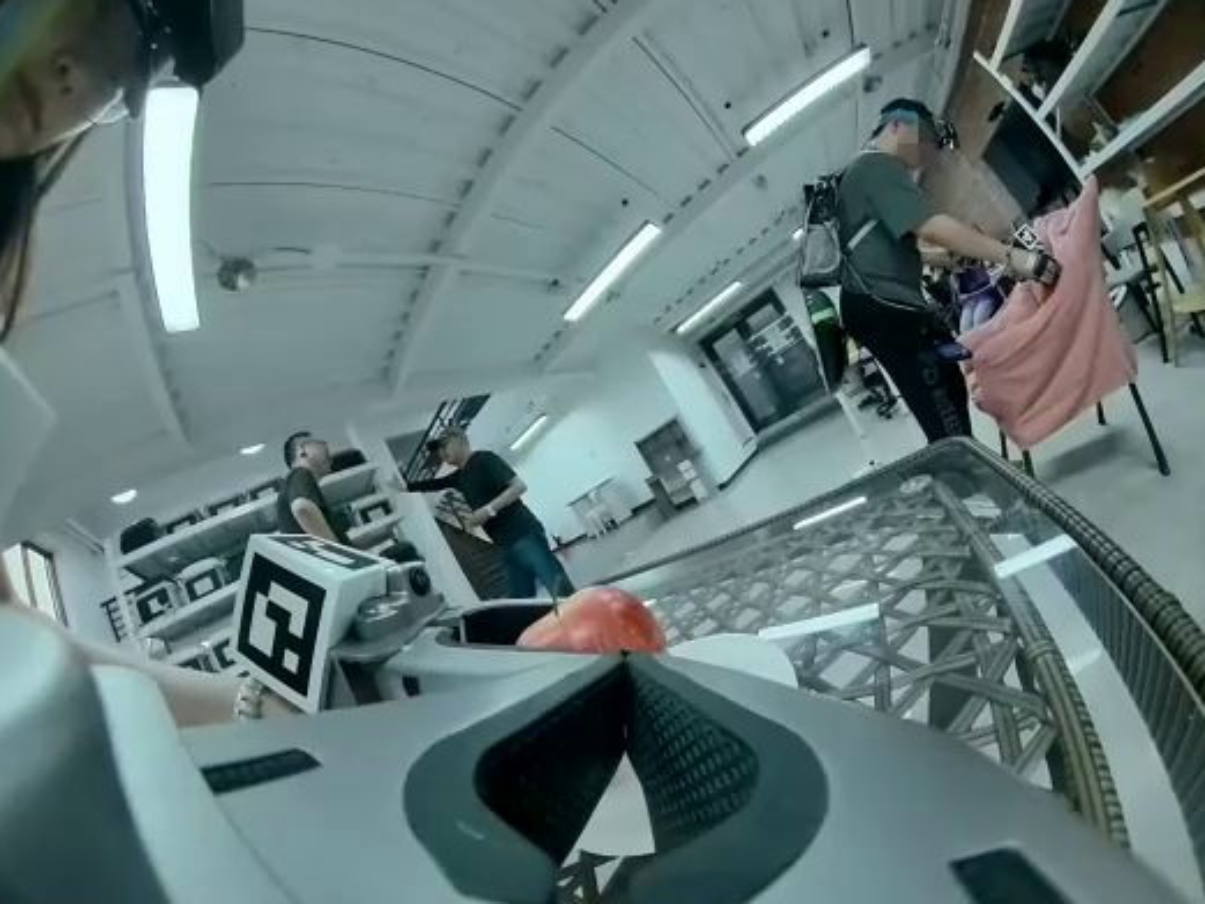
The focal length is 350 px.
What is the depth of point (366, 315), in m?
2.24
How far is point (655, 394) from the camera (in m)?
4.77
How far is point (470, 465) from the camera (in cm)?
212.9
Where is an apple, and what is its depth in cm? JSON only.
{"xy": [597, 620], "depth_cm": 16.3}
